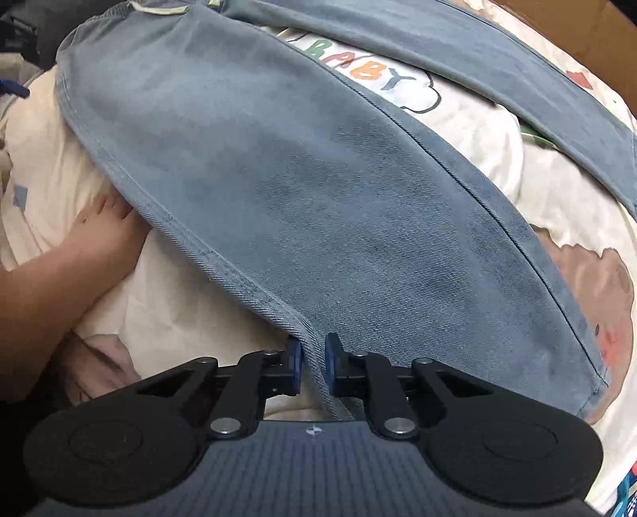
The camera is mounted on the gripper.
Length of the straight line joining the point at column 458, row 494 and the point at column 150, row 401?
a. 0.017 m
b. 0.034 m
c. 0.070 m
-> c. 0.070 m
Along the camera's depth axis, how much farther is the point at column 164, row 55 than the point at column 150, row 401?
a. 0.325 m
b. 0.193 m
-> b. 0.193 m
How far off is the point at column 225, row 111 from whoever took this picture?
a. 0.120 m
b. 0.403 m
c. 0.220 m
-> c. 0.220 m
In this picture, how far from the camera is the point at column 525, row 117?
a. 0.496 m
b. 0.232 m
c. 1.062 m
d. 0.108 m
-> b. 0.232 m
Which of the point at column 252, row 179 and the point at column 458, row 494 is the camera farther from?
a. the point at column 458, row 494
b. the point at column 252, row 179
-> b. the point at column 252, row 179
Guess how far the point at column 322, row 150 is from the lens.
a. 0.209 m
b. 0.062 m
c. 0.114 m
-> a. 0.209 m
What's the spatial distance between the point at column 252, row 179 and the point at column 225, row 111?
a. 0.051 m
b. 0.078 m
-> b. 0.078 m
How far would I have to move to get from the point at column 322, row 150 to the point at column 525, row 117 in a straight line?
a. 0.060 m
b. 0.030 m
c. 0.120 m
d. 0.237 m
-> d. 0.237 m
